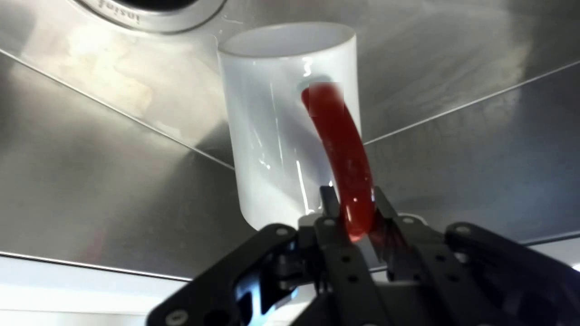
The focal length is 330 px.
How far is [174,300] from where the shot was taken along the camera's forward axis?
88 millimetres

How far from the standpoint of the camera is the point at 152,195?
12.56 inches

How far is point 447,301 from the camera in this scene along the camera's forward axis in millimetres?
79

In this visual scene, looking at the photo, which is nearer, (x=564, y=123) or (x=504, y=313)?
(x=504, y=313)

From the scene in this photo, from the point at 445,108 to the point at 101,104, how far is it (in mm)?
337

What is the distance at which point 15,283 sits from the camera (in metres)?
0.23

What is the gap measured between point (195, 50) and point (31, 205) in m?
0.16

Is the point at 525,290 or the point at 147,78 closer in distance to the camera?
the point at 525,290

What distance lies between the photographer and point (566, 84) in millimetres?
290

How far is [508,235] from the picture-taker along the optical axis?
0.27 meters

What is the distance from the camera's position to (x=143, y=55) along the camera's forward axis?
0.879 feet

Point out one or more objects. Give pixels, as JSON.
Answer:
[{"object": "mug", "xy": [277, 131]}]

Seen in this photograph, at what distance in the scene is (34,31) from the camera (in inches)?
9.52

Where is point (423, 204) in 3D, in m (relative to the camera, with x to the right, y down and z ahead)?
(0.128, 0.039, 0.322)

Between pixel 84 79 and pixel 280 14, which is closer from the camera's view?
pixel 280 14

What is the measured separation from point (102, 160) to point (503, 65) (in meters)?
0.36

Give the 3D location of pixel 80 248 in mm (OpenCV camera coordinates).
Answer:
(-156, 62, 246)

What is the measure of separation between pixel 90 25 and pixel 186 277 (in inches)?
8.71
